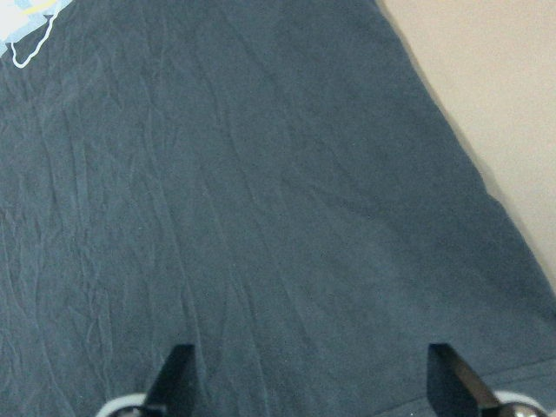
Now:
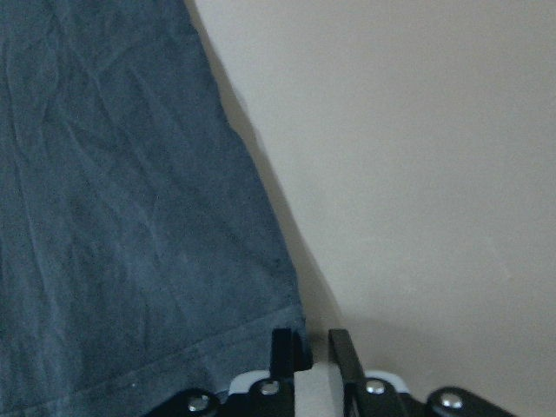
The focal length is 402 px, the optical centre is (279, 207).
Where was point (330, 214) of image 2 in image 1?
out of view
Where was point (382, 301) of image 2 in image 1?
out of view
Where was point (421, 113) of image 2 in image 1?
out of view
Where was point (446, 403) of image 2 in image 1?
on the gripper
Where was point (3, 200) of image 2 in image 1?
[249, 255]
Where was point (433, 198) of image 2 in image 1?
out of view
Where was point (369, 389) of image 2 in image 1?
on the gripper
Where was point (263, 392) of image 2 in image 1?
out of view
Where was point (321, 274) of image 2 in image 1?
out of view
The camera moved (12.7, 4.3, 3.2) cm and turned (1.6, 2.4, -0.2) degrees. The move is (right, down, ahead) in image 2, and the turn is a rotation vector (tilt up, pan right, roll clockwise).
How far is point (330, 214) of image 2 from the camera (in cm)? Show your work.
In image 1: out of view, so can't triangulate
Depth by eye ≈ 17.9 cm
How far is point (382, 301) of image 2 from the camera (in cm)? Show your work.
In image 1: out of view, so can't triangulate
Depth by eye ≈ 16.7 cm
